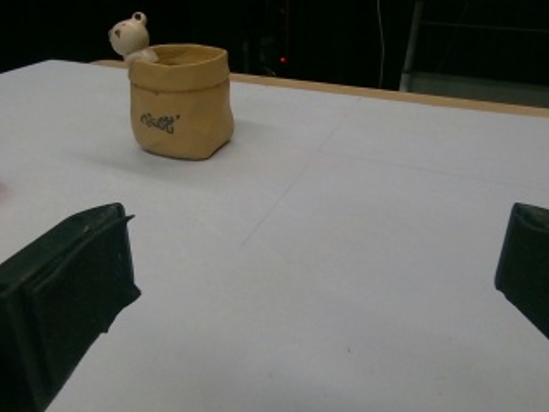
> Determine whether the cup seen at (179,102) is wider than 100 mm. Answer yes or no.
no
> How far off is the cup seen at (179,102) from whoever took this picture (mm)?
278 mm
